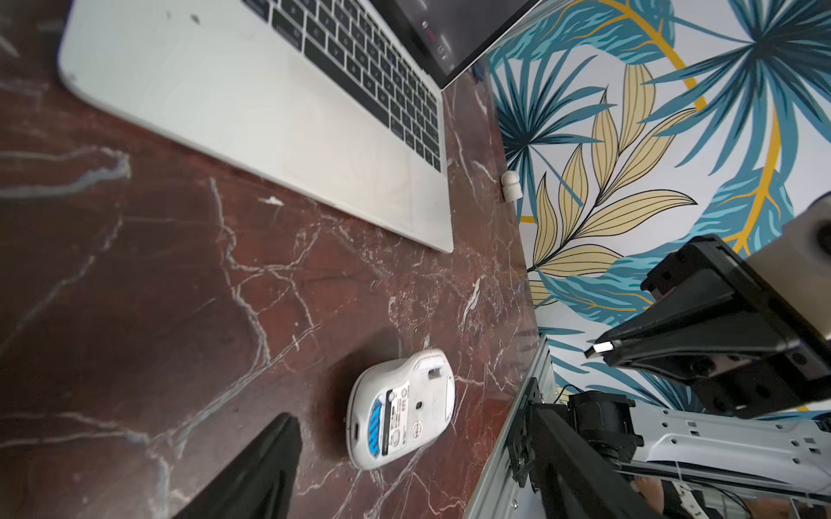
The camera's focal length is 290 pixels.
For a straight-on approach to the silver laptop located at x=298, y=89, shift the end effector 77 mm to the left and 95 mm up.
Counting only the direction the gripper points, the white mouse located at x=402, y=398 is ahead of the jaw tips by 73 mm.
Centering the tool tip on the white mouse located at x=402, y=398 calls for a sideways translation of 8 mm to the left.
